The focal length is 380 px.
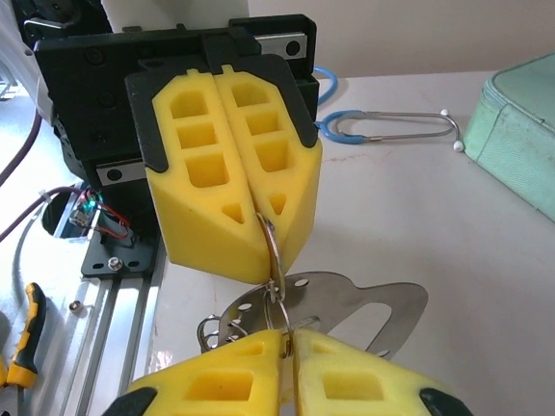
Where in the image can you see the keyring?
(277, 263)

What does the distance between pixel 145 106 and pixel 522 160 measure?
16.51 inches

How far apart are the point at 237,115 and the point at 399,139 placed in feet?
1.40

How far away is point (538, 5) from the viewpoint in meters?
0.59

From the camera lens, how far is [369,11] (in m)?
0.58

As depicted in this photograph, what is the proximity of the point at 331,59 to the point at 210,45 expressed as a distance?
0.56 m

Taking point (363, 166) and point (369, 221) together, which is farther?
point (363, 166)

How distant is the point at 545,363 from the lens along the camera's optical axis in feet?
0.98

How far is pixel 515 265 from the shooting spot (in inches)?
14.30

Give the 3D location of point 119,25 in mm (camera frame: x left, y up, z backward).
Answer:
(56, 65, -136)

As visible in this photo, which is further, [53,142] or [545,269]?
[53,142]

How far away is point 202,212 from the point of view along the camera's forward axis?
9.5cm

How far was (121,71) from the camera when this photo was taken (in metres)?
0.13

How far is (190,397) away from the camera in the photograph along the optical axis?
0.215 ft

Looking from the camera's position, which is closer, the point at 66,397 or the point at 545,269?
the point at 66,397

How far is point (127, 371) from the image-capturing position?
1.022 ft

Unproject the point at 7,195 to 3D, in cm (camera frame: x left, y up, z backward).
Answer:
(32.6, 1.6, -45.8)

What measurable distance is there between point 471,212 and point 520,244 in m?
0.06
